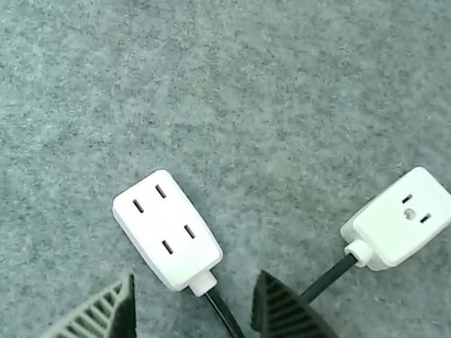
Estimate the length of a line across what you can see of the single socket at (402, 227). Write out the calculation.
Physical size ≈ 2.4 cm
Endpoints: (378, 196), (419, 248)
Size in the image = √((419 - 378)² + (248 - 196)²) = 66 px
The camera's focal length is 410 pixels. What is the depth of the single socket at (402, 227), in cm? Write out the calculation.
Depth = focal length × physical size / size in the image = 410 × 2.4 / 66 = 14.9 cm
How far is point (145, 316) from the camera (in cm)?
15.1
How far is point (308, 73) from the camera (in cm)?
18.7
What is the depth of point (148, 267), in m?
0.16
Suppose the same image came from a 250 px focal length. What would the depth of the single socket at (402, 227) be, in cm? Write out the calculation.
Depth = focal length × physical size / size in the image = 250 × 2.4 / 66 = 9.1 cm
